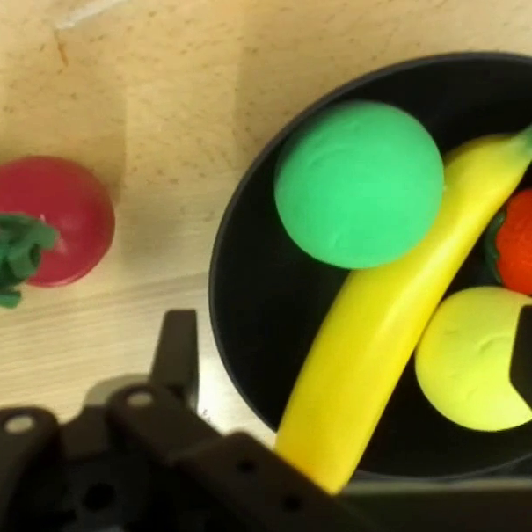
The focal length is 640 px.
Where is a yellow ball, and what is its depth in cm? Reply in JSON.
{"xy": [472, 360], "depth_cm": 24.9}
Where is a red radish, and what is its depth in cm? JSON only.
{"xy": [70, 210], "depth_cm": 23.3}
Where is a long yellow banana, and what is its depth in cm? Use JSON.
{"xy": [397, 317], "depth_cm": 24.8}
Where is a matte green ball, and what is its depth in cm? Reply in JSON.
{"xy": [358, 185], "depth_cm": 21.0}
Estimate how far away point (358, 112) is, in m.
0.21
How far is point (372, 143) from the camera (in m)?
0.21
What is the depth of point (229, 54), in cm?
25.5
